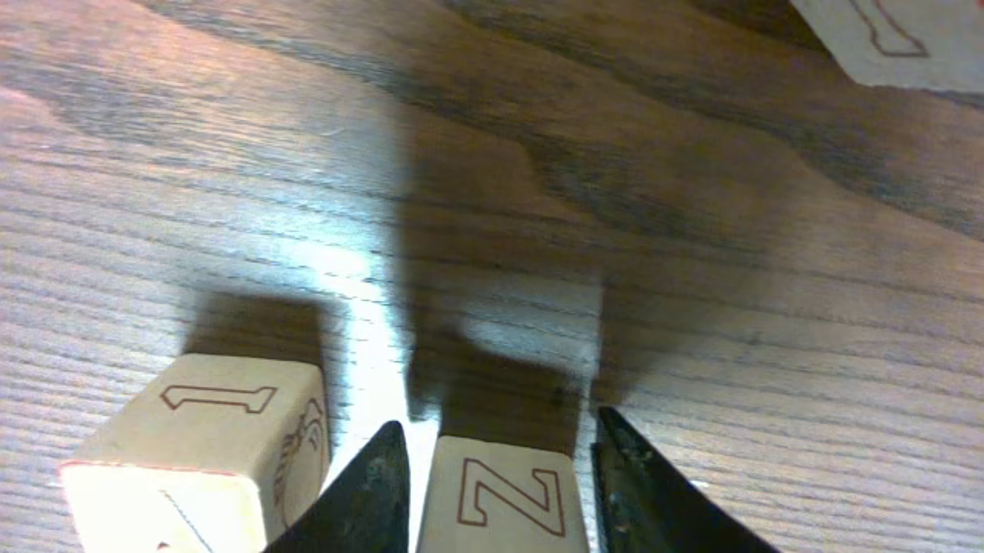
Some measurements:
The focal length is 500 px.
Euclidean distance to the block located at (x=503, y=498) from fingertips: 0.010 meters
